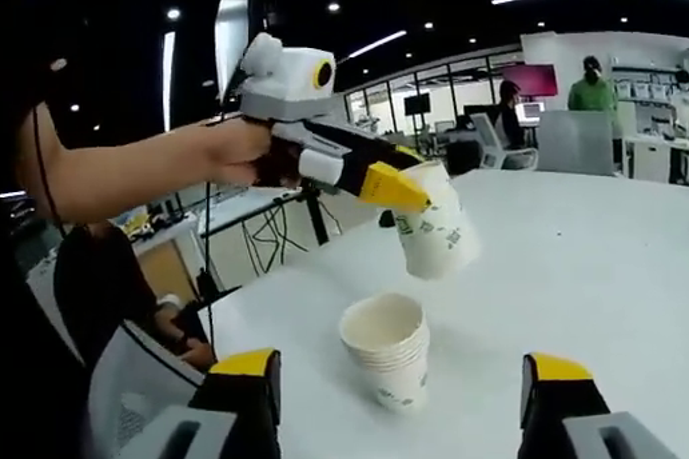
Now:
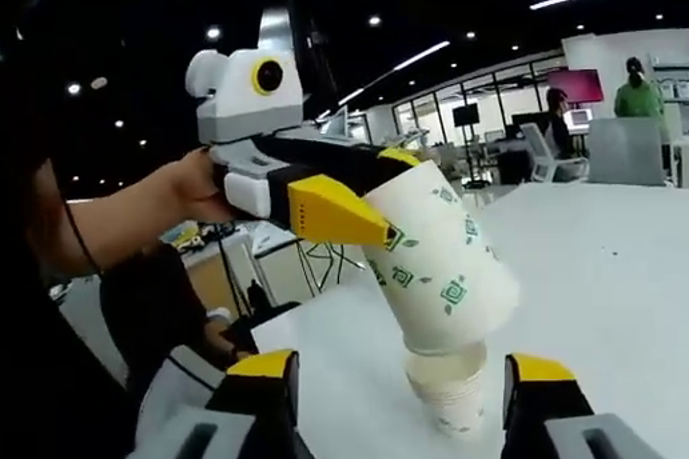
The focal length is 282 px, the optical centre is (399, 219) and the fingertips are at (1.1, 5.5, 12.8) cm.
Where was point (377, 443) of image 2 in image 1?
[320, 417]
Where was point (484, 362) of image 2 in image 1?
[420, 323]
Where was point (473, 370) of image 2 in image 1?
[409, 331]
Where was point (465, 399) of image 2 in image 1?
[404, 366]
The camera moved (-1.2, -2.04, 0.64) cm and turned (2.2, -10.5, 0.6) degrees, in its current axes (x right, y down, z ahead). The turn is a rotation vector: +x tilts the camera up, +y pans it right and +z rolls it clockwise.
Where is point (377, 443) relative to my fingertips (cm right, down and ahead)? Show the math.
Same point in image 1: (320, 417)
Lens distortion: too large to triangulate
Estimated depth ~ 23.4 cm
Right of the camera ~ -2.4 cm
Down from the camera ~ 24.3 cm
Offset = (right, down, depth) - fingertips = (-2.4, 24.3, 23.4) - (1.1, 5.5, 12.8) = (-3.5, 18.8, 10.6) cm
Would the fingertips close on that exact spot? no
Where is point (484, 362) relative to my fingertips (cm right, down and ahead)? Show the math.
Same point in image 1: (420, 323)
Lens distortion: too large to triangulate
Estimated depth ~ 20.1 cm
Right of the camera ~ 6.9 cm
Down from the camera ~ 11.6 cm
Offset = (right, down, depth) - fingertips = (6.9, 11.6, 20.1) - (1.1, 5.5, 12.8) = (5.8, 6.1, 7.3) cm
Would the fingertips close on that exact spot? no
